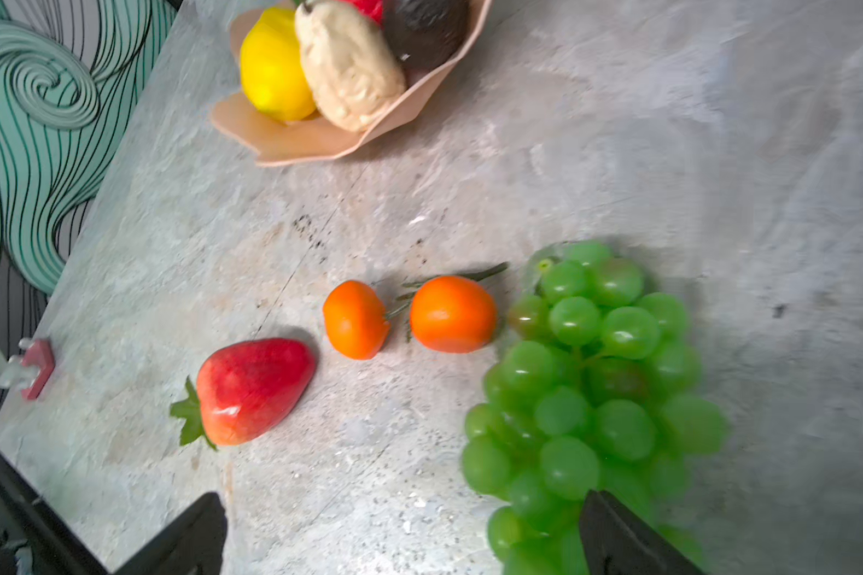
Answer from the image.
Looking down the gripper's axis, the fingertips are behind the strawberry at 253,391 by 4.4 in.
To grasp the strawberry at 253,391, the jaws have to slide left.
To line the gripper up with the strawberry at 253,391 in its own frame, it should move 3.4 in to the left and 2.2 in down.
